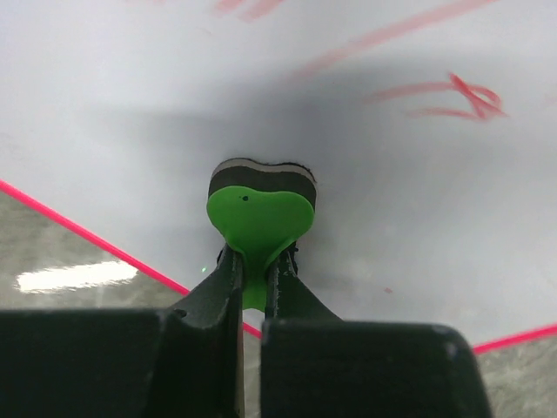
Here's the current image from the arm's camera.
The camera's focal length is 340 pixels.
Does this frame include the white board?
Yes
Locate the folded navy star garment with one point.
Not visible
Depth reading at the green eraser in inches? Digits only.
4.2
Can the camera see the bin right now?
No
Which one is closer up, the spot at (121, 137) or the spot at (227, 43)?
spot at (227, 43)
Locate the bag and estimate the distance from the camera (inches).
Not found
